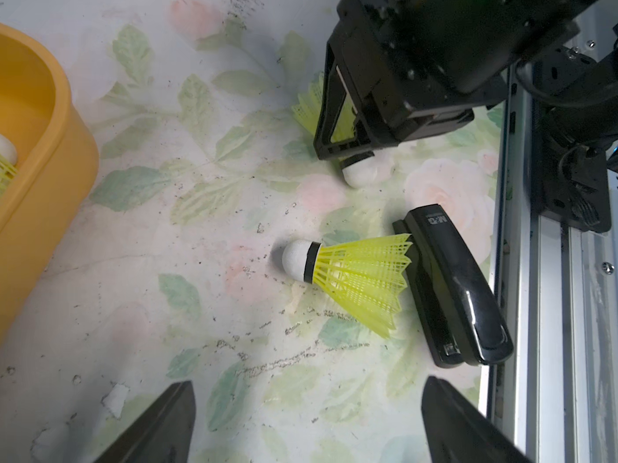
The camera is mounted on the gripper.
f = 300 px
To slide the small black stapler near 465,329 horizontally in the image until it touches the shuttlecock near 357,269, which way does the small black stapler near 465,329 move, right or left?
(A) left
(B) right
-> (A) left
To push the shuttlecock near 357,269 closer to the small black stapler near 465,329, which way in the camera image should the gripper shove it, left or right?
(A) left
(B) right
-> (B) right
